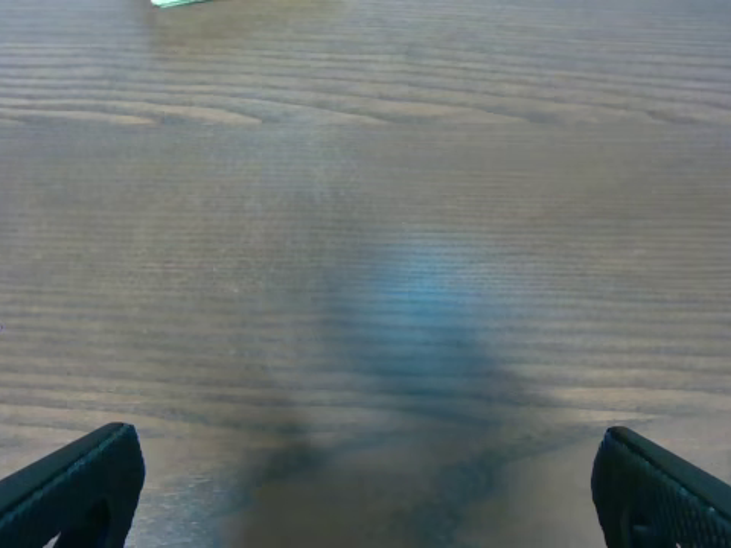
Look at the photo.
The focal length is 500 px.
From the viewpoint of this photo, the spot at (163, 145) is 276 mm away.
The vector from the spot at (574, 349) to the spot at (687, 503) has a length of 157 mm.
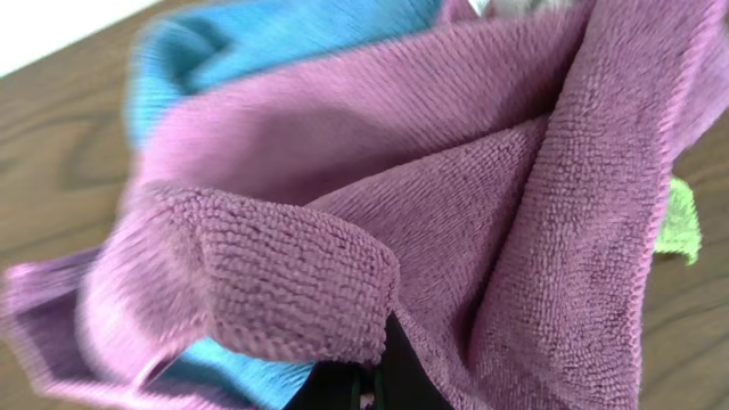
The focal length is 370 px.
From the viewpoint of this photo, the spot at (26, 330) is 160 mm away.
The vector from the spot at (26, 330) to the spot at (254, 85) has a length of 152 mm.
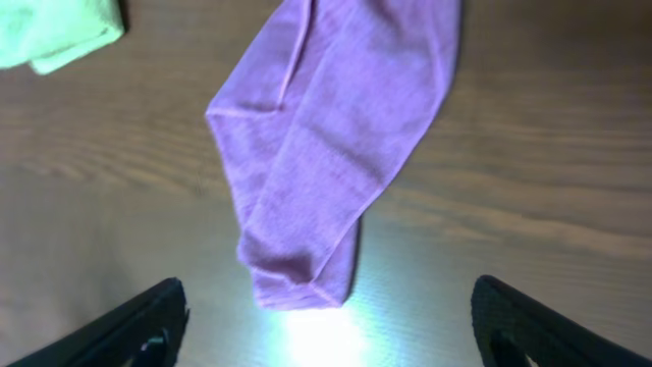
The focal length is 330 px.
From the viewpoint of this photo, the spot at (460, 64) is 256 mm away.
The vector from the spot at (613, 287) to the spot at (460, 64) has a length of 192 mm.
